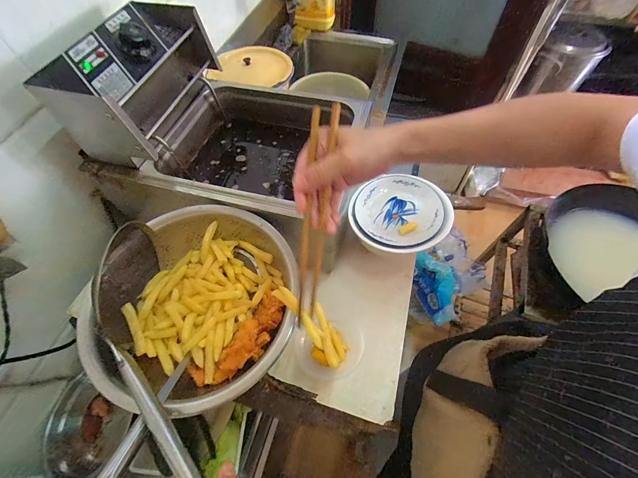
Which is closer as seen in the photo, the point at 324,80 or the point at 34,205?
the point at 34,205

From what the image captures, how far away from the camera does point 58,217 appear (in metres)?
0.54

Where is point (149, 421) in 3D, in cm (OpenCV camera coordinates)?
(-16.4, 17.6, 28.2)

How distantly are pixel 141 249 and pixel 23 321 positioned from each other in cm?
28.6

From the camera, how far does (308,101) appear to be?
1.837ft

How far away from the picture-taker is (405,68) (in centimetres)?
131.3

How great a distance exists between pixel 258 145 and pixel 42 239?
0.42m

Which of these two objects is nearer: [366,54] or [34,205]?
[34,205]

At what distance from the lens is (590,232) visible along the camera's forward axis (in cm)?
68.6

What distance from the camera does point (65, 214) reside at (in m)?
0.55

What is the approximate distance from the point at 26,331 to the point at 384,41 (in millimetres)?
1285

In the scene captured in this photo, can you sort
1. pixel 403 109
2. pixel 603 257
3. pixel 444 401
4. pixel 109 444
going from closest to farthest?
1. pixel 444 401
2. pixel 109 444
3. pixel 603 257
4. pixel 403 109

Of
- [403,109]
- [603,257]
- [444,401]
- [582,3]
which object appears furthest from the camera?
[403,109]

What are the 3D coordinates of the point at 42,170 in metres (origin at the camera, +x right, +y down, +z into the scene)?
(-0.488, -0.121, 0.518)

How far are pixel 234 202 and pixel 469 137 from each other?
31.6 cm

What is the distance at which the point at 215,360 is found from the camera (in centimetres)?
37.0

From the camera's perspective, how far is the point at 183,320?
0.40m

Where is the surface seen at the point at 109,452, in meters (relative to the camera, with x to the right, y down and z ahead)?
(-0.431, 0.439, 0.603)

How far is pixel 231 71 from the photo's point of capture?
29.48 inches

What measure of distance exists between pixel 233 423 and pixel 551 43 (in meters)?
1.62

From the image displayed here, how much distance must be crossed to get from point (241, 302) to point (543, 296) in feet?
2.10

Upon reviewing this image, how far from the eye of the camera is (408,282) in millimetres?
526

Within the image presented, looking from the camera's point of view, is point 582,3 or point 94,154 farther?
point 582,3
